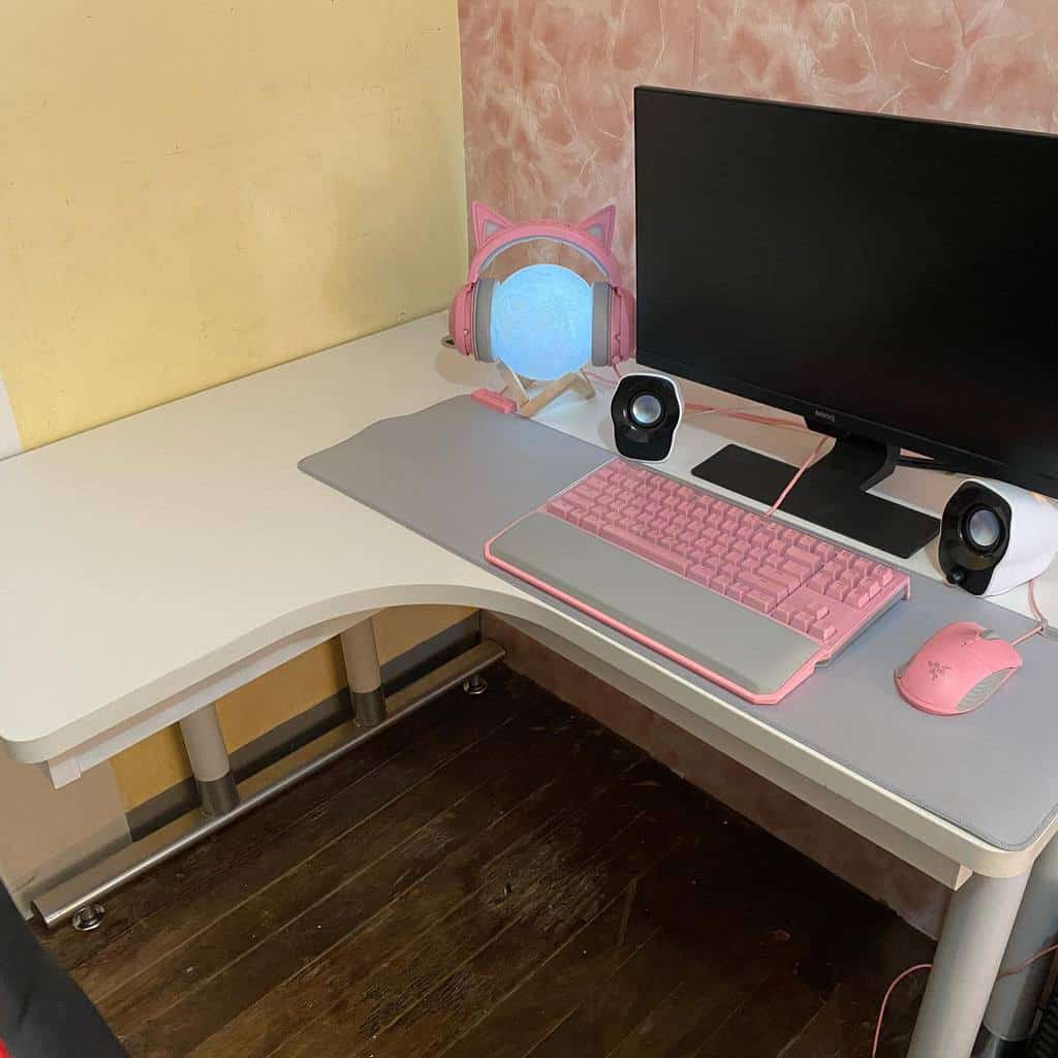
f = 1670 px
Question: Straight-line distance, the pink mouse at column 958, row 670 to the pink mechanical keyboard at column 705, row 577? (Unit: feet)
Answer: 0.8ft.

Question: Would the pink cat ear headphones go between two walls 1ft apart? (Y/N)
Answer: Y.

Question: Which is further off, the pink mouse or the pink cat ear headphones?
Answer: The pink cat ear headphones.

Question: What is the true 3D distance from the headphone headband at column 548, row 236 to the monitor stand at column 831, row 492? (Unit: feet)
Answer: 1.3ft.

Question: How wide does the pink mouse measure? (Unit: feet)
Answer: 0.2ft.

